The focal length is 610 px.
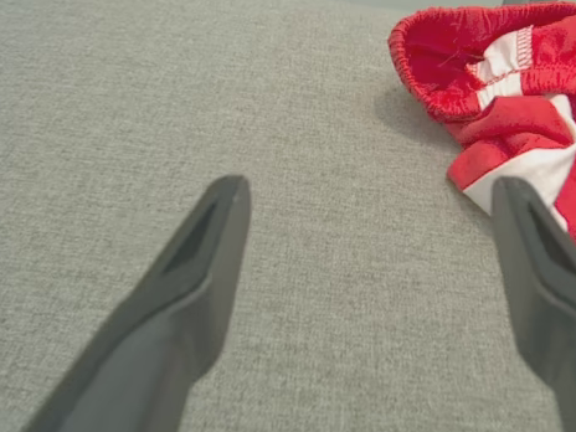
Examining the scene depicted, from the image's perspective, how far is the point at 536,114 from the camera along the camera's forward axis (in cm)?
22.1

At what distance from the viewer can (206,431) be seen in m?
0.176

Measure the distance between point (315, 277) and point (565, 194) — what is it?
3.89 inches

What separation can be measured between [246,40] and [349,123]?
0.096 m

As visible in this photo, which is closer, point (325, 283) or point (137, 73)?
point (325, 283)

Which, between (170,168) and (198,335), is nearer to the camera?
(198,335)

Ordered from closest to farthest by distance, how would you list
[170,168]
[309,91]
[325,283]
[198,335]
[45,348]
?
[198,335], [45,348], [325,283], [170,168], [309,91]

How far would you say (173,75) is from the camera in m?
0.301

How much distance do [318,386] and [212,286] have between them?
109 mm

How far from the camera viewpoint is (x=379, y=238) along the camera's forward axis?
22.6cm

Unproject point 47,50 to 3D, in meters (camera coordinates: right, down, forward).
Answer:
(-0.121, -0.085, 0.312)

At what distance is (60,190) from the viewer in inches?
9.31

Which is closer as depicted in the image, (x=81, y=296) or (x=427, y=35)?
(x=81, y=296)

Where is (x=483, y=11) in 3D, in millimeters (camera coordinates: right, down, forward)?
(87, -92, 258)

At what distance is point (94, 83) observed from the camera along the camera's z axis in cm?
29.1

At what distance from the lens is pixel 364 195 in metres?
0.243

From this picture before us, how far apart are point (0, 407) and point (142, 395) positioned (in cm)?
12.5

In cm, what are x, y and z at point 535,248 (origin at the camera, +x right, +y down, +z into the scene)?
(3.5, 0.5, 8.3)

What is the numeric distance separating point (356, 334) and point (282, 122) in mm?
116

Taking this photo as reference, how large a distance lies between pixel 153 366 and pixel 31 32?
30.0cm

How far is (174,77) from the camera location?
0.980ft

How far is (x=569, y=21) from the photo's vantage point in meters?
0.245

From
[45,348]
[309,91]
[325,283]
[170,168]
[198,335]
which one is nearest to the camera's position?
[198,335]
